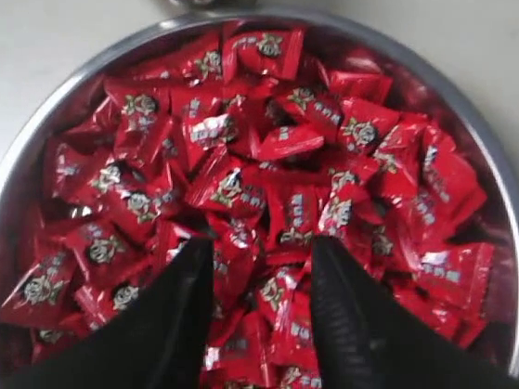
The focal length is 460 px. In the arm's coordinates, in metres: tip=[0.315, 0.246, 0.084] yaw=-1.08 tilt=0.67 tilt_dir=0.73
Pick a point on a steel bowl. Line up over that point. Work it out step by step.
Steel bowl: pixel (421, 89)
Where the gripper would land: (292, 273)
Gap right in the picture ≈ 0.059 m
Gap up in the picture ≈ 0.081 m
Picture right, in the arm's axes = (cos(yaw), sin(yaw)) = (cos(-1.08), sin(-1.08)) = (0.471, -0.882)
Picture up, in the arm's axes = (-sin(yaw), cos(yaw)) = (0.882, 0.471)
Move = gap right × picture right + gap up × picture up = 0.059 × (0.471, -0.882) + 0.081 × (0.882, 0.471) = (0.099, -0.014) m
Target = tip + move = (0.315, 0.246) + (0.099, -0.014) = (0.414, 0.232) m
Distance to move = √(0.099² + (-0.014)²) = 0.100 m
Lined up before the move (within 0.02 m)? 0.100 ≥ 0.02, so no
